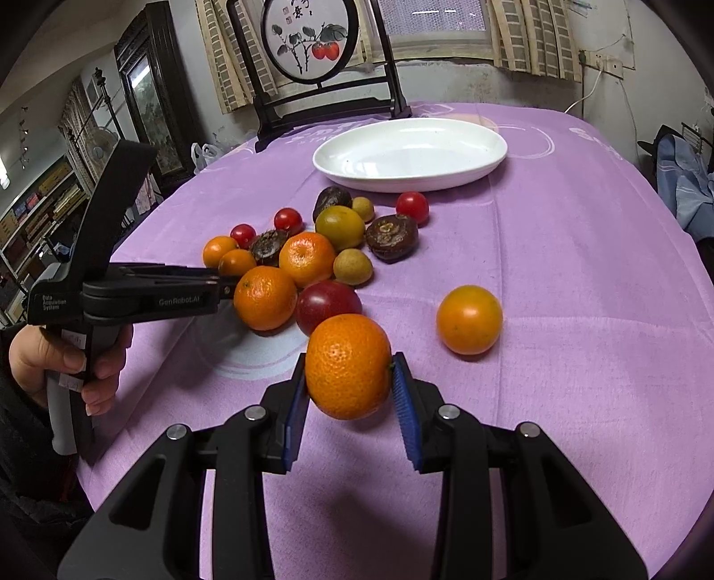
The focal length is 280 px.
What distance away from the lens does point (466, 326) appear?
0.127 metres

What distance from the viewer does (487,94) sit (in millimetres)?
791

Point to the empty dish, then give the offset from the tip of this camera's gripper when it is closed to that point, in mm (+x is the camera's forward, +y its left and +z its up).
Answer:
[411, 154], offset (215, -79, 228)

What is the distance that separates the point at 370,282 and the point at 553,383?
0.468 ft

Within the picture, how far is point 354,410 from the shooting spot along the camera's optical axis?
97 mm

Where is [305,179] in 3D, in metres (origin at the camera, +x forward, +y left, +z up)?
(0.354, 0.068, 0.155)

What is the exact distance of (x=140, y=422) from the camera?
150mm

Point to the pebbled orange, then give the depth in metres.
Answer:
(264, 298), 0.171 metres

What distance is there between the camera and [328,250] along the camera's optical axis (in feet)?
0.661

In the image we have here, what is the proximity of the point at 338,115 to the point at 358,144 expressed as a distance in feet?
0.730

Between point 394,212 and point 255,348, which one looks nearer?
point 255,348

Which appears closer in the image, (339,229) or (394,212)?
(339,229)

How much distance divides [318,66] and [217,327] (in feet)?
1.875

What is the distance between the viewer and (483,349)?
0.129 metres

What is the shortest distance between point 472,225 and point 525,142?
0.241 m

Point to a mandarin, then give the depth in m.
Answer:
[348,366], 0.096 m

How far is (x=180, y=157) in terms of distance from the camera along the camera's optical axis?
127.8 centimetres

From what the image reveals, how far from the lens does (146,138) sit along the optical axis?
1.255m

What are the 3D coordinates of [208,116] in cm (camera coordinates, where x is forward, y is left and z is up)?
(128.0, 90.7, 109.4)

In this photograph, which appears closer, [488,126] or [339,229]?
[339,229]
